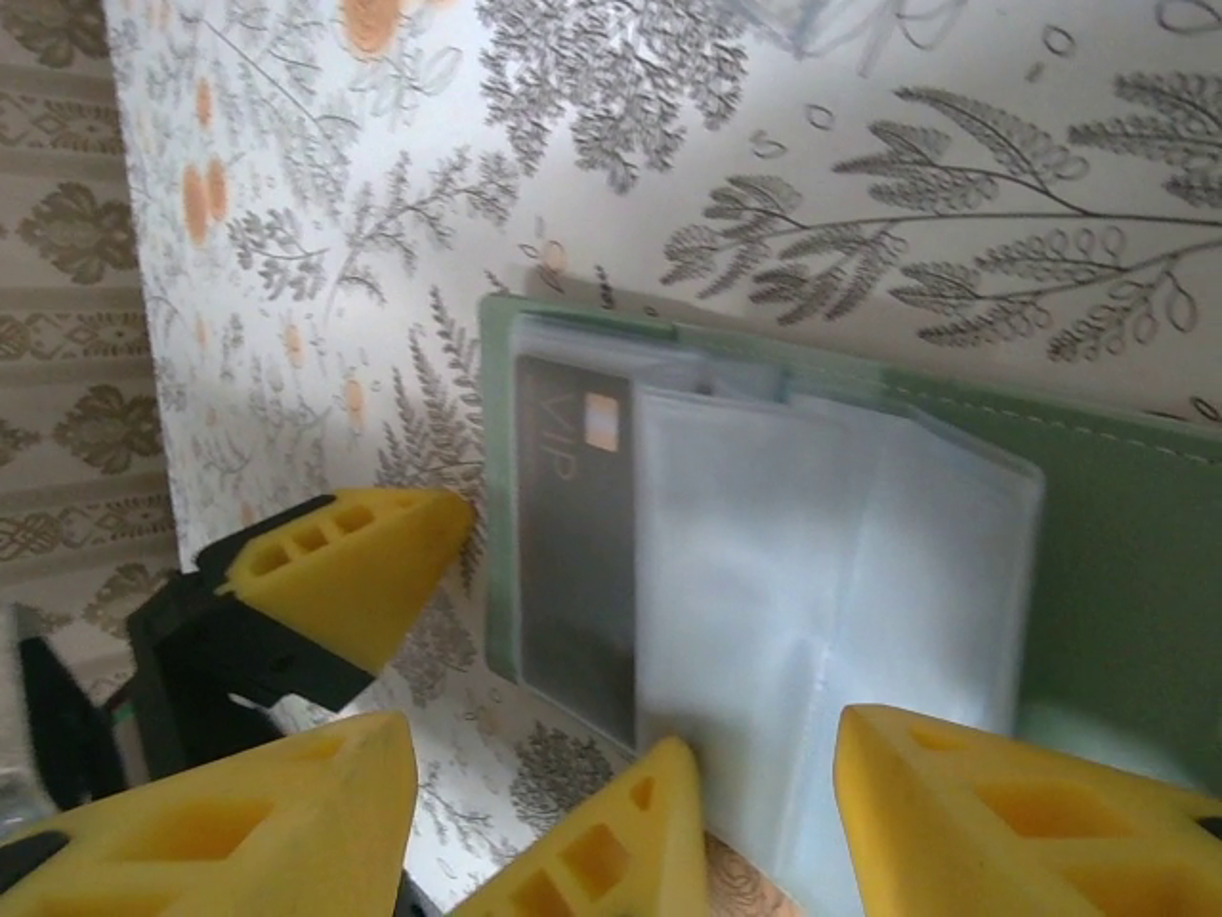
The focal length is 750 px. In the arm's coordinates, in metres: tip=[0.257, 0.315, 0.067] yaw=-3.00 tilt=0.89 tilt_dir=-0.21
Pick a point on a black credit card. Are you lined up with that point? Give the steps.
Black credit card: at (569, 411)
Where the gripper would land, going straight down: (821, 646)
Error right in the image ≈ -0.058 m
Error up in the image ≈ 0.034 m
Image right, in the arm's axes = (cos(yaw), sin(yaw)) = (cos(-3.00), sin(-3.00)) = (-0.990, -0.141)
Image up, in the arm's axes = (-sin(yaw), cos(yaw)) = (0.141, -0.990)
Move = error right · image right + error up · image up = -0.058 · (-0.990, -0.141) + 0.034 · (0.141, -0.990) = (0.062, -0.025) m
New position = tip + move = (0.257, 0.315) + (0.062, -0.025) = (0.319, 0.290) m
Length of the move = √(0.062² + (-0.025)²) = 0.067 m
Lined up (within 0.02 m)? 0.067 ≥ 0.02, so no
